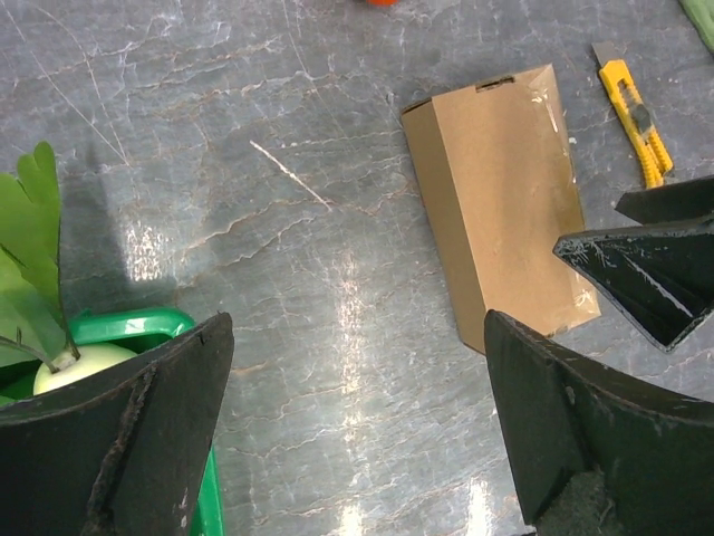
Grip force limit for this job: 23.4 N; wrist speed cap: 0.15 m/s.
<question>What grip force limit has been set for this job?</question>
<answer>The grip force limit is 23.4 N.</answer>
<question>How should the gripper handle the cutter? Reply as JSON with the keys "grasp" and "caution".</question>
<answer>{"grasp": "hold it by the handle, away from the blade end", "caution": "the blade may be exposed, so keep it pointed away from people"}</answer>
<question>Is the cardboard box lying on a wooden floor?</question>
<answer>No, the surface under the box is grey and looks like marble or stone, with pale veins.</answer>
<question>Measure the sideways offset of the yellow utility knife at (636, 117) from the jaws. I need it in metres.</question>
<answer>Probably 0.229 m right.</answer>
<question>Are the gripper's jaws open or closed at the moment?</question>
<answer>The gripper is open, with a wide gap between its dark jaws.</answer>
